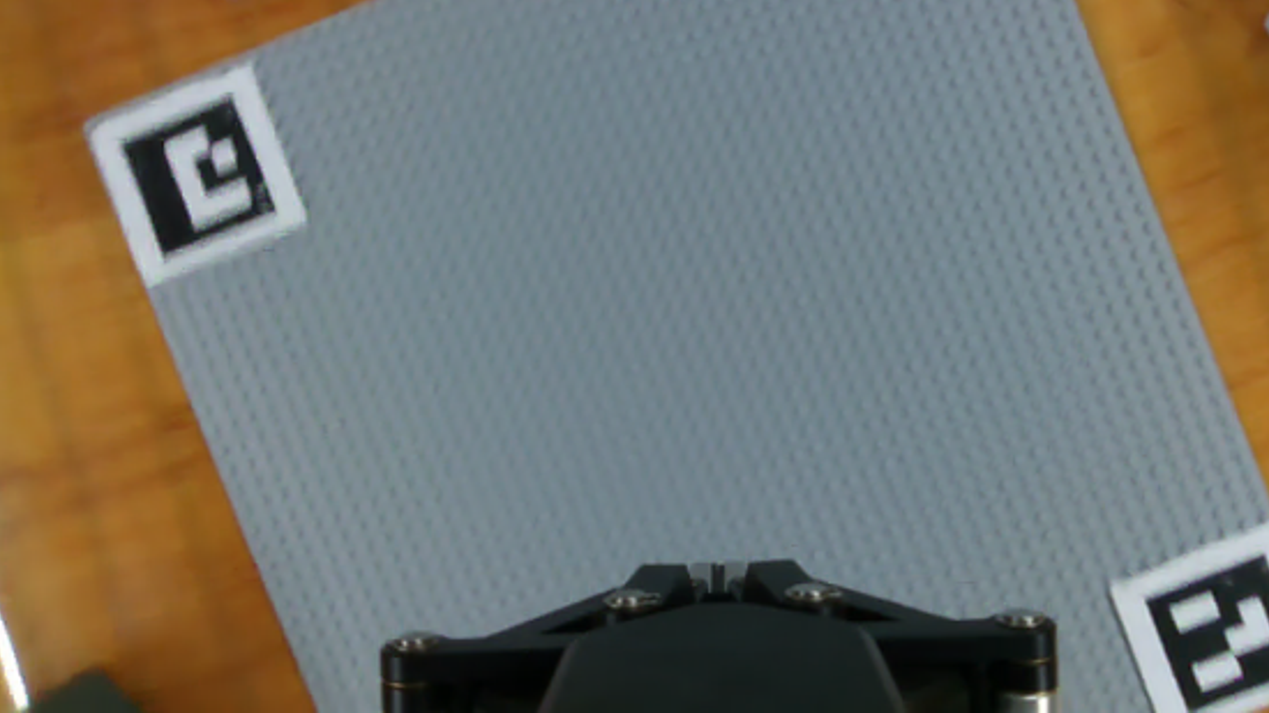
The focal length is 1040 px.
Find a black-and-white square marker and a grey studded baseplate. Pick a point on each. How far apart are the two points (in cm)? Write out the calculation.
Black-and-white square marker: at (1233, 651), depth ≈ 41.1 cm
Grey studded baseplate: at (721, 296), depth ≈ 41.5 cm
Gap in the image plane ≈ 24.5 cm
Depth gap = 41.5 - 41.1 = 0.4 cm
Straight-line distance = sqrt(gap in the image plane^2 + depth gap^2) = sqrt(24.5^2 + 0.4^2) = 24.5 cm
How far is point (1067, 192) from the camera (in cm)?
40.8
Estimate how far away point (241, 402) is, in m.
0.42
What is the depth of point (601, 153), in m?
0.41
